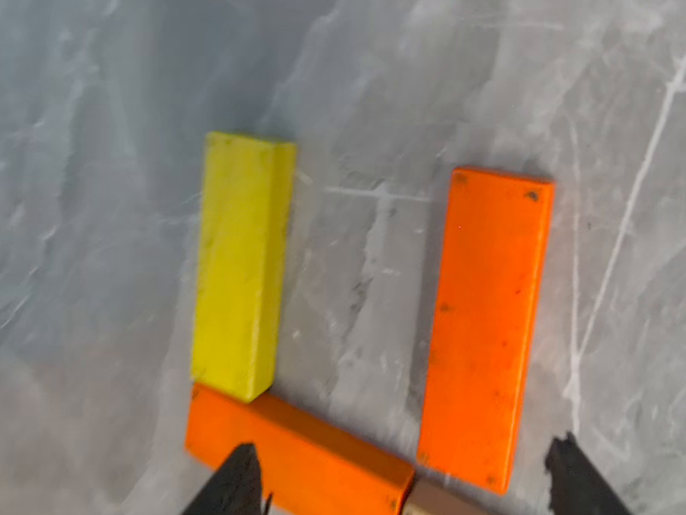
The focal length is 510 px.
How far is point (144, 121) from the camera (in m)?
0.21
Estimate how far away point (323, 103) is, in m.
0.18
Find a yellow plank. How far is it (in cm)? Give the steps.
Pixel: (245, 164)
Edges: (227, 393), (251, 138)
Apparent size = √((251 − 227)² + (393 − 138)²) = 256 px
Physical size ≈ 9.0 cm
Depth = focal length × physical size ÷ apparent size = 510 × 9.0 ÷ 256 = 17.9 cm
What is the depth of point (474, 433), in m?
0.15
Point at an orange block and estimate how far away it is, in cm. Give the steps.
Pixel: (500, 208)
Edges: (458, 478), (504, 174)
Apparent size = √((504 − 458)² + (478 − 174)²) = 307 px
Physical size ≈ 9.0 cm
Depth = focal length × physical size ÷ apparent size = 510 × 9.0 ÷ 307 = 15.0 cm
